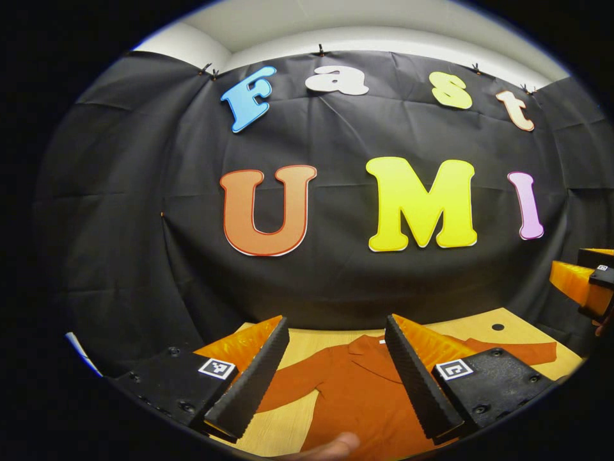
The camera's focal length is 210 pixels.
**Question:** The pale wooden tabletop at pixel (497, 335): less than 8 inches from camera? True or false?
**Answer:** False.

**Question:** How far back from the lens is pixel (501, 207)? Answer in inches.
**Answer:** ~18 inches.

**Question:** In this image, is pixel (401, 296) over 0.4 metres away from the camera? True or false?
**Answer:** True.

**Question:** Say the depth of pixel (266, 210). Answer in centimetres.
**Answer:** ~62 centimetres.

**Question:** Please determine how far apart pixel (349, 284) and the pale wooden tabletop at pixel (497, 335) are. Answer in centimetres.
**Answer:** ~59 centimetres.

